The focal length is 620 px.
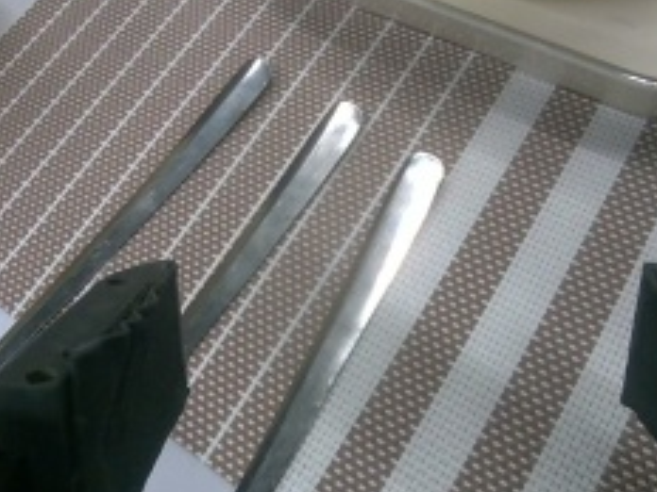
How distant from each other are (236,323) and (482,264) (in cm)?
5.7

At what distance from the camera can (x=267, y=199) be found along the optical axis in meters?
0.152

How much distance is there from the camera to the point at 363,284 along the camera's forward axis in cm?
13.8

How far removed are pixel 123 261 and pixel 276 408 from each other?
55mm

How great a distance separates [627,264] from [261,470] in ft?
0.286

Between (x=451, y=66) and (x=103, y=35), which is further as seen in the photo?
(x=103, y=35)

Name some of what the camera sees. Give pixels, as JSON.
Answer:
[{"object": "square plate", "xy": [624, 69]}]

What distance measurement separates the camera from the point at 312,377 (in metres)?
0.131

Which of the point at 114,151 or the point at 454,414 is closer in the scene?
the point at 454,414

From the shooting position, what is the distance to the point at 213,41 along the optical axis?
0.180m

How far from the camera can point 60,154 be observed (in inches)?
6.81

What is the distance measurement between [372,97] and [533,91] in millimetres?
40

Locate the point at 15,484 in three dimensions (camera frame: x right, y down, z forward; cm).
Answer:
(-3.3, 2.6, 6.6)

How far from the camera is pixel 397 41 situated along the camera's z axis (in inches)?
6.54

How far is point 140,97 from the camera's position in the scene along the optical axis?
0.176 metres

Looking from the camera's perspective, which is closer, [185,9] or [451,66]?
[451,66]

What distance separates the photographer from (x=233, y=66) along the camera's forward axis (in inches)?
6.85

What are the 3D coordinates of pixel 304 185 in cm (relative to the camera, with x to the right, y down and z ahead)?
(-0.6, -1.5, 15.2)
